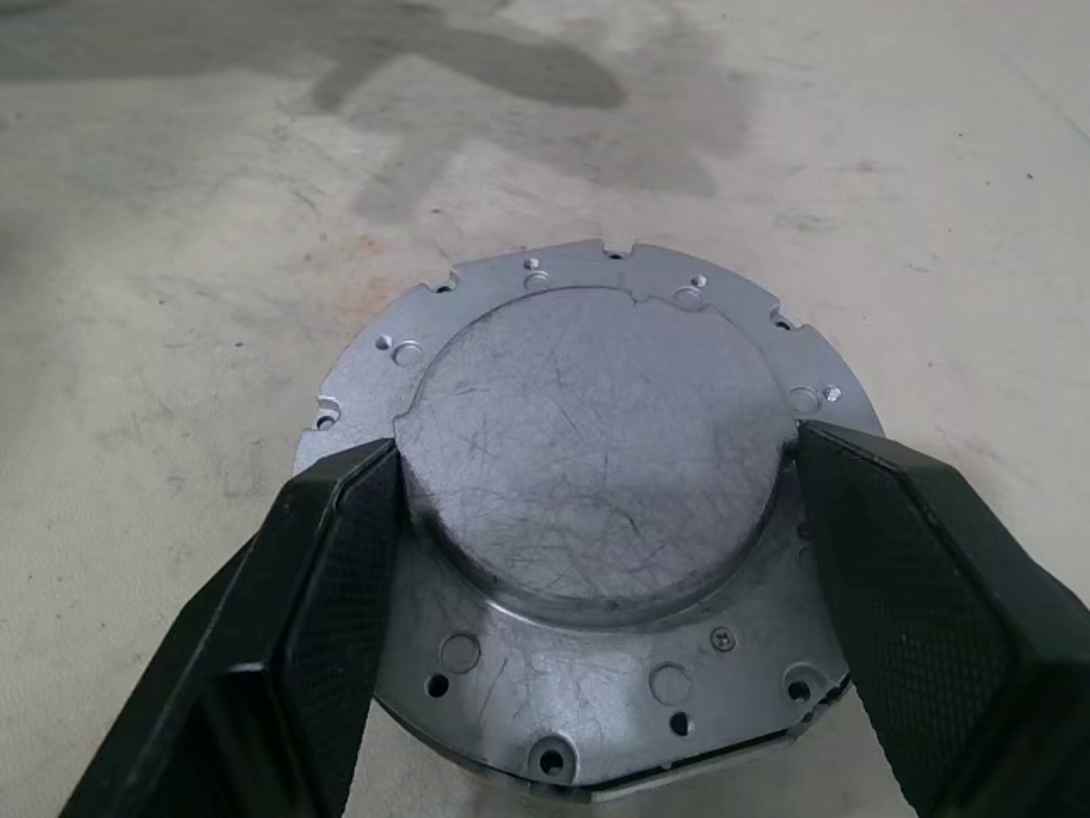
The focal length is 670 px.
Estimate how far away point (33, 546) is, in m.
0.13
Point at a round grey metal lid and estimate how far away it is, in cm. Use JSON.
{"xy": [607, 617], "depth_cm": 8.7}
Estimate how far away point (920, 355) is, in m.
0.16
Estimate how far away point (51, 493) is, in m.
0.13
